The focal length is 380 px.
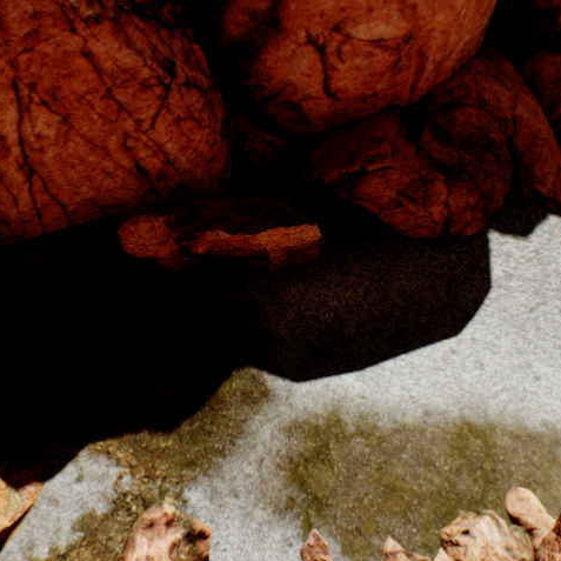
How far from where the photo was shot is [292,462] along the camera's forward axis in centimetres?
944

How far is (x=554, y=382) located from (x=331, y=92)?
12.9 meters

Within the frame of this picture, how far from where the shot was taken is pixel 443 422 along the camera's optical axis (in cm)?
1015

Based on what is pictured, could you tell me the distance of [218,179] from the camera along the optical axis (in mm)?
14025

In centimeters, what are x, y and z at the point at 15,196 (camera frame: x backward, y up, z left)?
(-1143, 268, 840)

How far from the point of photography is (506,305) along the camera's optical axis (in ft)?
42.4

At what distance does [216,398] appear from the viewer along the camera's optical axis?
986 cm

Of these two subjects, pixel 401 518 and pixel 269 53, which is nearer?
pixel 401 518

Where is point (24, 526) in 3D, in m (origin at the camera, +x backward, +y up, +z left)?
(-8.14, -5.02, 5.32)

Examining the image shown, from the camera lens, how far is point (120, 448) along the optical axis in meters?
9.09

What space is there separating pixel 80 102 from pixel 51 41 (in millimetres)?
1710

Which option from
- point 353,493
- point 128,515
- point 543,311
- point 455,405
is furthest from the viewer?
point 543,311

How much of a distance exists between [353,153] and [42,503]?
1404 cm

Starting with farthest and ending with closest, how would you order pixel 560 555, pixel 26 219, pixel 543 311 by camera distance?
pixel 543 311
pixel 26 219
pixel 560 555

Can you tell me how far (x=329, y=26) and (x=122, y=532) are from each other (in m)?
16.9

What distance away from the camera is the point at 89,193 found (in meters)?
12.4

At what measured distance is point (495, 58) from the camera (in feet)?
56.4

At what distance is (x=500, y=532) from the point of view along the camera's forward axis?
856 cm

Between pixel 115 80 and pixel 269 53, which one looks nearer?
pixel 115 80

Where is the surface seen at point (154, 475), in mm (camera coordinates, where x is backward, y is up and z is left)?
(-8934, -4373, 2881)

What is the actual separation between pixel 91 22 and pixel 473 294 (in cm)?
1474

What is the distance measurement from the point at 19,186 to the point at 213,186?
20.6 feet

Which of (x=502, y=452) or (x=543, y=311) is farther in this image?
(x=543, y=311)
